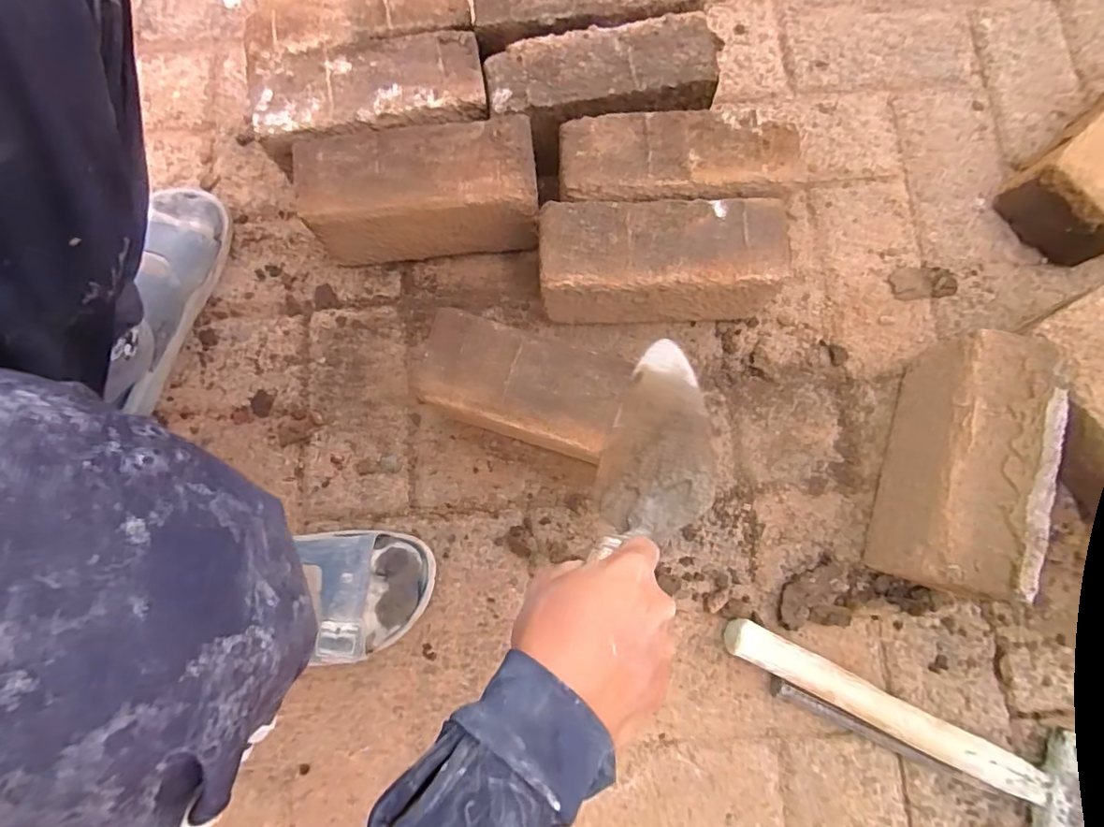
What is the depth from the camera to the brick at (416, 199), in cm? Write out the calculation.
Opposite edges: (295, 206), (537, 180)
Actual size parallel to the image plane ≈ 23.5 cm
Size in pixels = sqrt((537 - 295)^2 + (206 - 180)^2) = 243 px
Focal length ≈ 550 px
Distance from the camera = focal length * actual size / size in pixels = 550 * 23.5 / 243 = 53.2 cm
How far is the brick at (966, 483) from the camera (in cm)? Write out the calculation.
Opposite edges: (998, 330), (947, 591)
Actual size parallel to the image plane ≈ 23.2 cm
Size in pixels = sqrt((998 - 947)^2 + (591 - 330)^2) = 266 px
Distance from the camera = focal length * actual size / size in pixels = 550 * 23.2 / 266 = 48.0 cm
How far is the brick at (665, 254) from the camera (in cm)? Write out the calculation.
Opposite edges: (539, 263), (790, 259)
Actual size parallel to the image plane ≈ 23.3 cm
Size in pixels = sqrt((790 - 539)^2 + (263 - 259)^2) = 251 px
Distance from the camera = focal length * actual size / size in pixels = 550 * 23.3 / 251 = 51.1 cm
